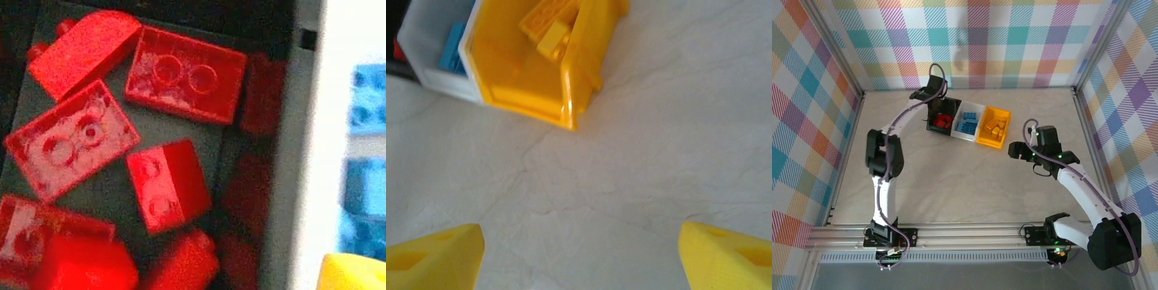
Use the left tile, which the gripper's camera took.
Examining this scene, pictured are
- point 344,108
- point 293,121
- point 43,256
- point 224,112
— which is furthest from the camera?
point 344,108

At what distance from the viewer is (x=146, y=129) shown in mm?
221

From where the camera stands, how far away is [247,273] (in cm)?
15.8

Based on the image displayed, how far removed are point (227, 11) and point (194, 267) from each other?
0.107 meters

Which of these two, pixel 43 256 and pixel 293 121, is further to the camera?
pixel 43 256

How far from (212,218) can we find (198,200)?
1.9 cm

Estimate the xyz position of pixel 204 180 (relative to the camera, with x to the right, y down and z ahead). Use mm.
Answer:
(5, 16, 212)

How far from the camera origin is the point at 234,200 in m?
0.188

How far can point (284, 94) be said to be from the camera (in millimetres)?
157

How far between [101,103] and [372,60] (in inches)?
5.63

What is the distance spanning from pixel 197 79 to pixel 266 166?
0.067 metres

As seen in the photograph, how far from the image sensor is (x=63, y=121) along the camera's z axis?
0.648ft

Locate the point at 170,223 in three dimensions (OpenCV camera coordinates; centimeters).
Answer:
(-0.9, 3.1, 18.5)

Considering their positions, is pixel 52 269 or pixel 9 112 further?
pixel 9 112

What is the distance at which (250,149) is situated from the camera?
0.180 m

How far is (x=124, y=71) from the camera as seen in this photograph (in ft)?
0.720

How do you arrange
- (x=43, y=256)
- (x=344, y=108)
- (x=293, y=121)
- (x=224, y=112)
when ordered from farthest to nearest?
1. (x=344, y=108)
2. (x=224, y=112)
3. (x=43, y=256)
4. (x=293, y=121)

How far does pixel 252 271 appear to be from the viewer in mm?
155

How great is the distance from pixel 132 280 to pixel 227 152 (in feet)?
0.241

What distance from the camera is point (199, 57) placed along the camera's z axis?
0.691 ft

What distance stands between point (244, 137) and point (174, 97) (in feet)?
0.127

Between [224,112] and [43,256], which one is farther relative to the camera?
[224,112]

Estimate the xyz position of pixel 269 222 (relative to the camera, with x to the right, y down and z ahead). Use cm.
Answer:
(2.3, 2.4, 15.0)
